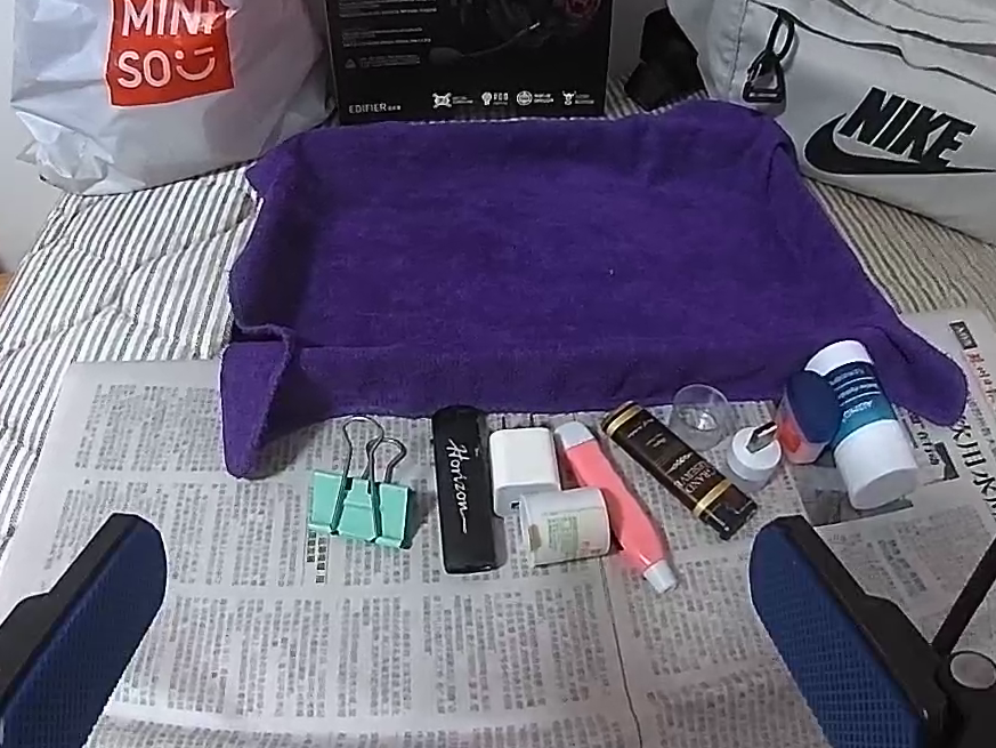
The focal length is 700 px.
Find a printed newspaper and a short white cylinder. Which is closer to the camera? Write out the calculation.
Printed newspaper: at (356, 725), depth: about 22.0 cm
Short white cylinder: at (564, 524), depth: about 25.6 cm
Depths: 22.0 < 25.6
Closer to the camera: printed newspaper
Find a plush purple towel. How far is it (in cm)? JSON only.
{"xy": [539, 258], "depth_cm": 40.1}
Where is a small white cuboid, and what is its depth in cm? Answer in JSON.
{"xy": [524, 468], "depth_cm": 27.9}
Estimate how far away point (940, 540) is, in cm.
25.7
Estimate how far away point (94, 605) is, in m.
0.080
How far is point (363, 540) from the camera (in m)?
0.280
